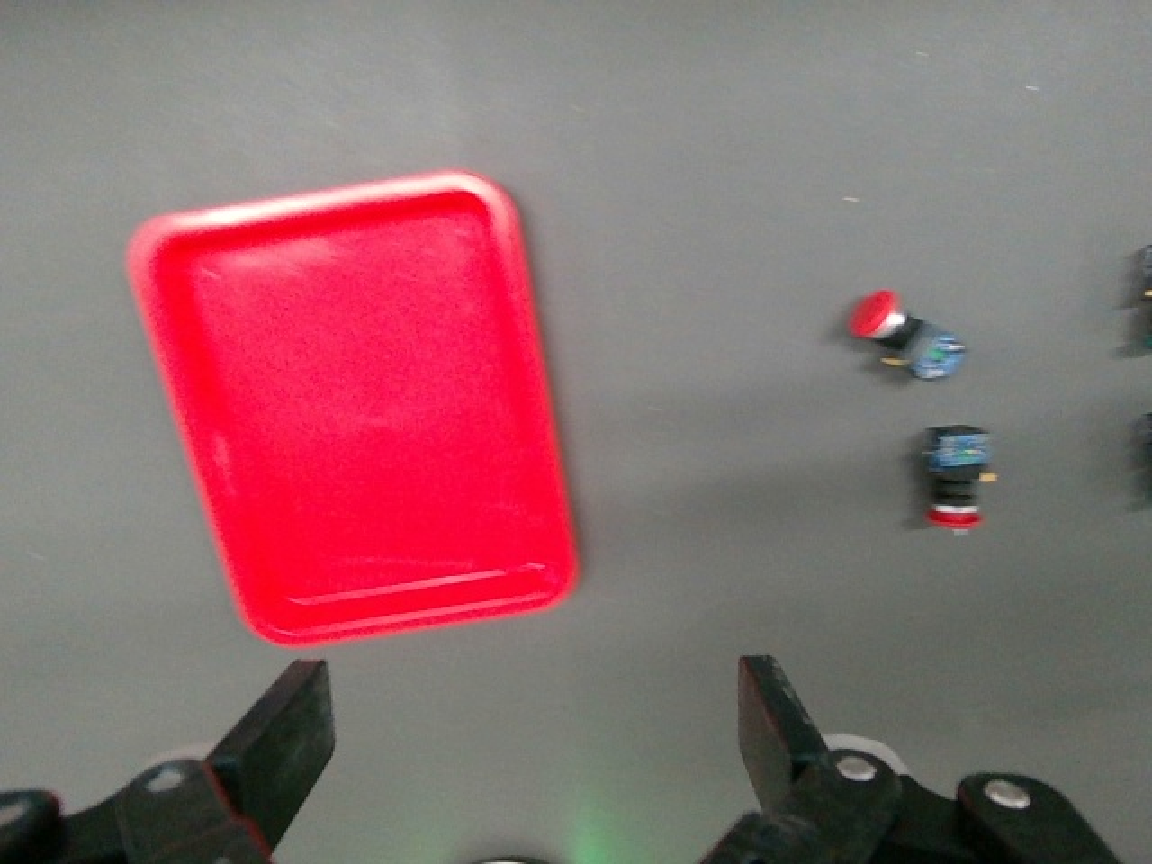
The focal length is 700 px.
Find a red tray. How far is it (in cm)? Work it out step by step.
Position in the image: (346, 342)
Endpoints: (315, 194), (388, 630)
Apparent span = sqrt((388 - 315)^2 + (630 - 194)^2) = 442 px
Actual span: about 33.4 cm
Distance = focal length * actual span / apparent span = 700 * 33.4 / 442 = 52.9 cm
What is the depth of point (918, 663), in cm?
61.3
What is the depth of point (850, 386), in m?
0.54
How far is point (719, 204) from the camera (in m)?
0.50
